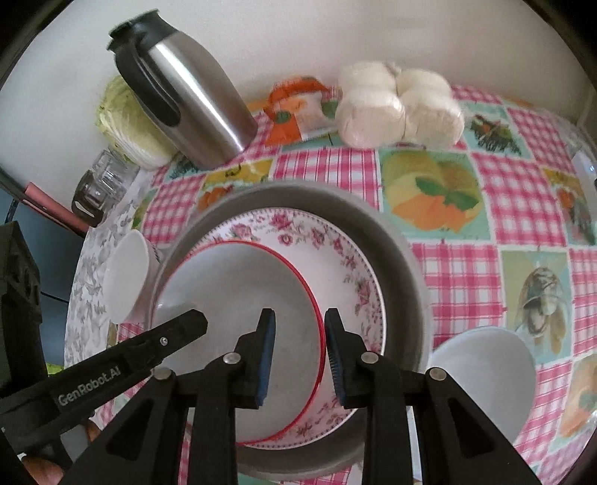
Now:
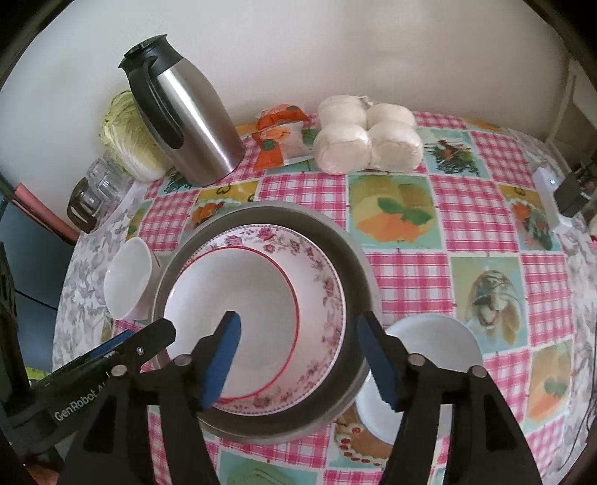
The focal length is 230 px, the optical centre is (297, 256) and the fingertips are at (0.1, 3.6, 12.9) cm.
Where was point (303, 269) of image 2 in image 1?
[329, 268]
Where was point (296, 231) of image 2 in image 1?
[320, 216]
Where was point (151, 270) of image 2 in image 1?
[148, 266]
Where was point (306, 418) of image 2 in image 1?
[330, 455]
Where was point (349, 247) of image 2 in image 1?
[388, 237]
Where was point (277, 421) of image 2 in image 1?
[294, 457]
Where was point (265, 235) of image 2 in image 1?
[280, 222]
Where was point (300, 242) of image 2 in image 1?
[324, 232]
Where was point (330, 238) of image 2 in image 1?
[364, 225]
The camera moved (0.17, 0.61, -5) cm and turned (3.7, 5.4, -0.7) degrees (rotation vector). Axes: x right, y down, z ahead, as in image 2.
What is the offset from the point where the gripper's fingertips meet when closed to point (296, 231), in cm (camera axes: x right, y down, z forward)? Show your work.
Match in image 1: (320, 216)
Lens distortion: small
Corrected for the turn = (320, 216) rotated by (-3.7, -5.4, 0.7) degrees = (299, 231)
Shift in x = 299 − 296 = 3 px, too small to triangulate
Depth by eye ≈ 21.9 cm
Right of the camera = (x − centre x) × depth / focal length = (296 − 297) × 21.9 / 230 = -0.1 cm
Down from the camera = (y − centre y) × depth / focal length = (231 − 256) × 21.9 / 230 = -2.4 cm
From the fingertips = (right, down, depth) − fingertips = (-0.1, -2.4, 21.9) − (0.1, 3.6, 12.9) = (-0.2, -6.0, 9.0) cm
If I closed now, would that point be between the fingertips? no
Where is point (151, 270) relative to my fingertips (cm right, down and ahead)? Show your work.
Match in image 1: (148, 266)
Lens distortion: large, but it mostly cancels out here
Corrected for the turn = (148, 266) rotated by (-3.7, -5.4, 0.7) degrees = (114, 280)
Shift in x = 114 − 151 = -37 px
Pixels from centre = 114 − 297 = -183 px
Depth = (focal length × move right − pixels from centre × move ahead) / shift = (230 × 0.17 − (-183) × (-5)) / (-37) = (39.1 − 915) / (-37) = -875.9 / (-37) = 23.7 cm
Right of the camera ≈ -17.7 cm
Down from the camera ≈ 1.7 cm
From the fingertips = (right, down, depth) − fingertips = (-17.7, 1.7, 23.7) − (0.1, 3.6, 12.9) = (-17.8, -1.9, 10.8) cm
If I closed now, would that point be between the fingertips? no
